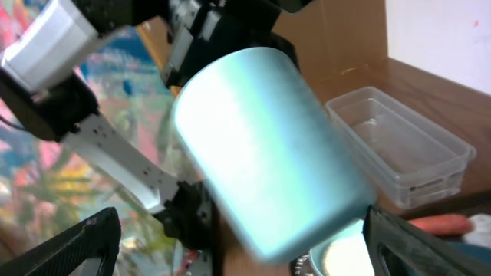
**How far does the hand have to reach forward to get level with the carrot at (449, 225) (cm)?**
Approx. 22cm.

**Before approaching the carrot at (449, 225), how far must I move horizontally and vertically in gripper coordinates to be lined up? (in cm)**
32cm to the right; 21cm down.

